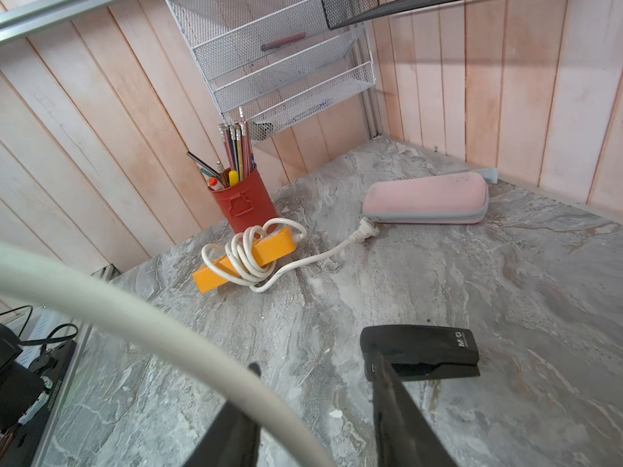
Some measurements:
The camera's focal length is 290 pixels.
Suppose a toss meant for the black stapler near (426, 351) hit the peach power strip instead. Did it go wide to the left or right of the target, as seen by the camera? Left
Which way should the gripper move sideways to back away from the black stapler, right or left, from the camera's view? Left
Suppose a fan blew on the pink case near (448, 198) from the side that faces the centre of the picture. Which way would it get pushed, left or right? Right
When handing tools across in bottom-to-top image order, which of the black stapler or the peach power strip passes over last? The peach power strip
